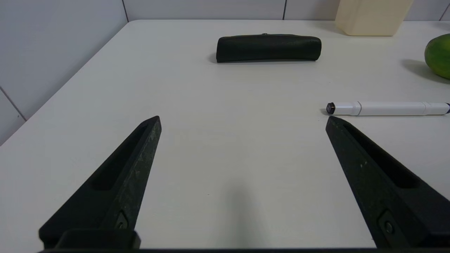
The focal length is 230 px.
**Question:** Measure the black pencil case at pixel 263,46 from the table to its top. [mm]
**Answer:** 36

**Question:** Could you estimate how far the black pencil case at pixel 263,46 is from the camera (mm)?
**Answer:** 373

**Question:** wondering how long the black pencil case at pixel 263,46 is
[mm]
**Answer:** 174

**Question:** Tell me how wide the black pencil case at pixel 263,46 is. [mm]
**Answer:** 42

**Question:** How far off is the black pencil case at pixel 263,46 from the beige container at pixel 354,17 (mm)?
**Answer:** 242

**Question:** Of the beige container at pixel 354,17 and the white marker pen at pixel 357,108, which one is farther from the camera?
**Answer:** beige container

